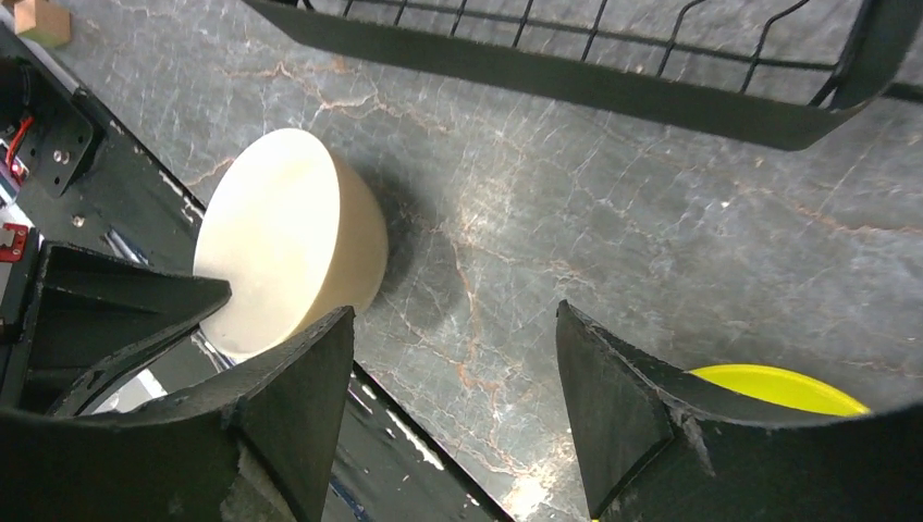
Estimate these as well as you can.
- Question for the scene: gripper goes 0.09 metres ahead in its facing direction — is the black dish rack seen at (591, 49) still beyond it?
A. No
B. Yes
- B.
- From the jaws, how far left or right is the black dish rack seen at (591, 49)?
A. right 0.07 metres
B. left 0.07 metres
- A.
